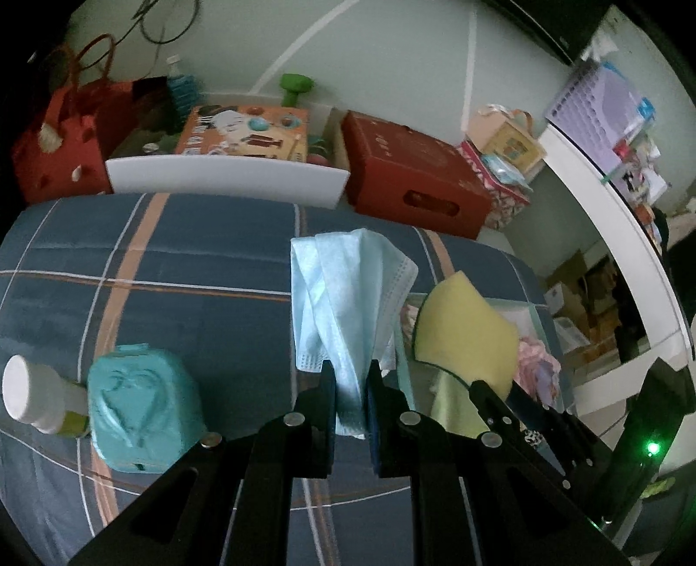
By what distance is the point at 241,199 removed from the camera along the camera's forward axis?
0.33 meters

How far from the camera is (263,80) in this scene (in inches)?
16.82

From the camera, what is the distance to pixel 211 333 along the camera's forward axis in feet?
0.76

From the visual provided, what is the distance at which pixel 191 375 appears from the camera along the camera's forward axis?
0.672 feet

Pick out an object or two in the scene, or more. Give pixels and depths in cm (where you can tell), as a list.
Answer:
- crumpled blue face mask (343, 300): 11.1 cm
- plaid bedspread (182, 278): 24.5 cm
- white-capped bottle (31, 392)
- teal pouch (139, 413): 11.2 cm

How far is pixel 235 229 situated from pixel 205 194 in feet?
0.36

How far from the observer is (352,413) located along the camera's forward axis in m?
0.10

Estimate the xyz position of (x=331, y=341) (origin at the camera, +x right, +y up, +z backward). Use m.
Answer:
(-0.006, -0.017, -0.110)

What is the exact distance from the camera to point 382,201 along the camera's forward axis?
1.529 ft

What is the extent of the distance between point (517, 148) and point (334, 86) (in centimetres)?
50.0

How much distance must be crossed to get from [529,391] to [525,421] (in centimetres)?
18.2

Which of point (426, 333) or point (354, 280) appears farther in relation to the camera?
point (426, 333)

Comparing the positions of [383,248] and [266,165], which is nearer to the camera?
[383,248]

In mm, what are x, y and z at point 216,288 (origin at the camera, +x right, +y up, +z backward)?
(-134, 12, -254)

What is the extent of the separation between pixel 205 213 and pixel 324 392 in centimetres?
30.1

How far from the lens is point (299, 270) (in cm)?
12.6

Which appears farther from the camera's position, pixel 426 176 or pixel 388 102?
pixel 388 102

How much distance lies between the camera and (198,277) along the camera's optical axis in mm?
252
